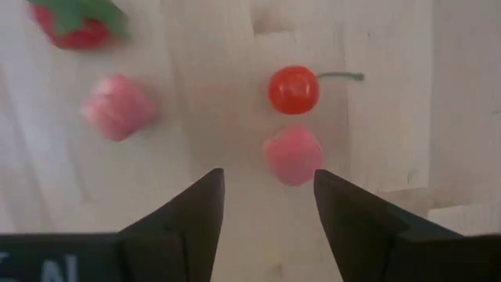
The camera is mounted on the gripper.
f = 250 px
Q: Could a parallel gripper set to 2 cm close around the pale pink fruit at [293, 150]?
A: No
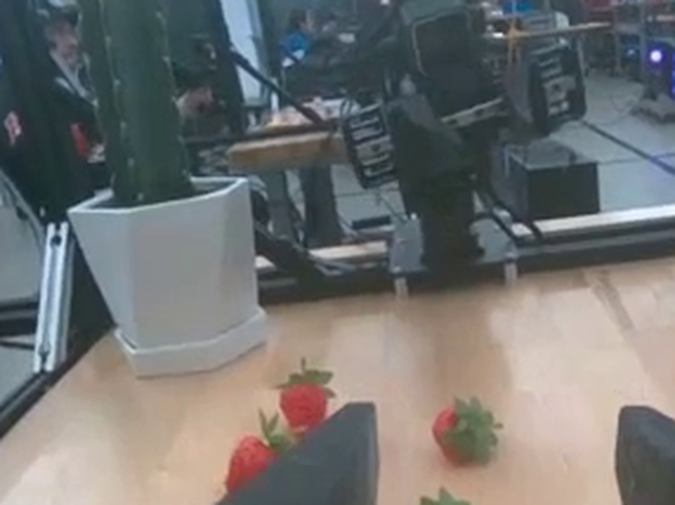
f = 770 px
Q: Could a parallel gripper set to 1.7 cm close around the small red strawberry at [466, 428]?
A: No
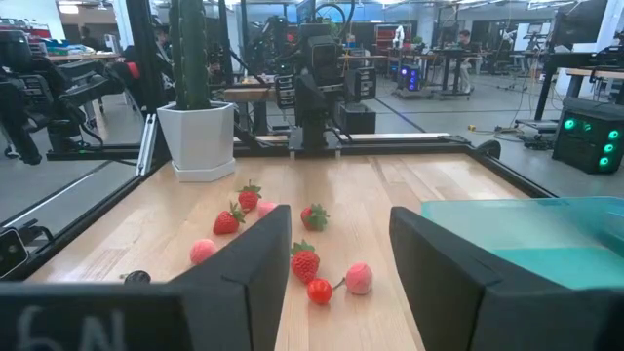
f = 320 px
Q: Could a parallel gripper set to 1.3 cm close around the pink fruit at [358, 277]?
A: No
